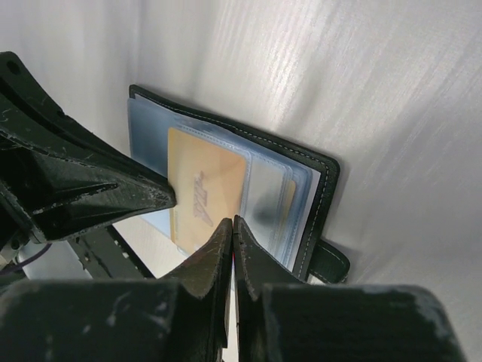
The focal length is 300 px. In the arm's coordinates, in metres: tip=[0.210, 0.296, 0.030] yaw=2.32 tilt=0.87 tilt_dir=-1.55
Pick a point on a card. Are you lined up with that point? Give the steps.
Card: pixel (207, 192)
Going straight down, the gripper lands at: (255, 212)
Gap right in the image ≈ -0.026 m
Gap up in the image ≈ 0.008 m
Image right, in the arm's axes = (cos(yaw), sin(yaw)) = (cos(2.32), sin(2.32)) = (-0.681, 0.732)
Image up, in the arm's axes = (-sin(yaw), cos(yaw)) = (-0.732, -0.681)
Move = gap right * image right + gap up * image up = -0.026 * (-0.681, 0.732) + 0.008 * (-0.732, -0.681) = (0.012, -0.024) m
Target = tip + move = (0.210, 0.296) + (0.012, -0.024) = (0.222, 0.272) m
Length of the move = sqrt(0.012^2 + (-0.024)^2) = 0.027 m
Lined up (within 0.02 m)? 0.027 >= 0.02, so no
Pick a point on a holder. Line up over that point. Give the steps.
Holder: pixel (320, 200)
Going straight down, the gripper lands at: (255, 212)
Gap right in the image ≈ 0.039 m
Gap up in the image ≈ 0.020 m
Image right, in the arm's axes = (cos(yaw), sin(yaw)) = (cos(2.32), sin(2.32)) = (-0.681, 0.732)
Image up, in the arm's axes = (-sin(yaw), cos(yaw)) = (-0.732, -0.681)
Move = gap right * image right + gap up * image up = 0.039 * (-0.681, 0.732) + 0.020 * (-0.732, -0.681) = (-0.041, 0.015) m
Target = tip + move = (0.210, 0.296) + (-0.041, 0.015) = (0.169, 0.311) m
Length of the move = sqrt((-0.041)^2 + 0.015^2) = 0.044 m
Lined up to begin with (within 0.02 m)? 0.044 >= 0.02, so no
